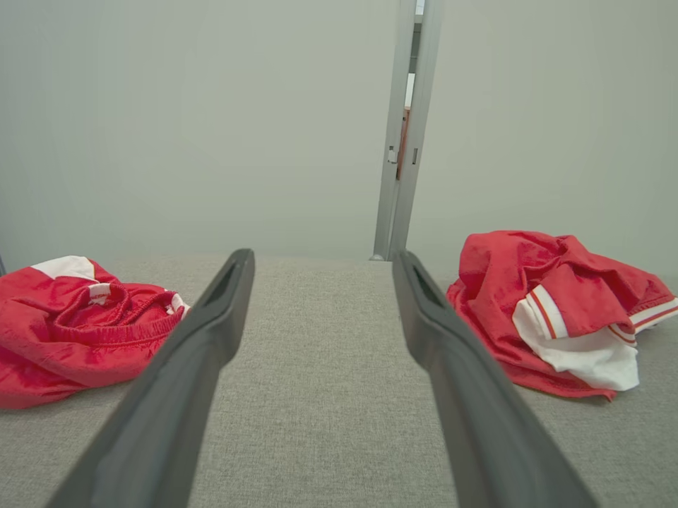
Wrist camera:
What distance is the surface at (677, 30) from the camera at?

696 millimeters

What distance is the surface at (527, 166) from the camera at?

796 millimeters

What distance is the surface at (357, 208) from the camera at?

819 millimeters

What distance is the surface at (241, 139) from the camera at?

737 millimeters

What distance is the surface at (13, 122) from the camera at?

683 millimeters

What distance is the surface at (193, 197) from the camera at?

783 millimeters

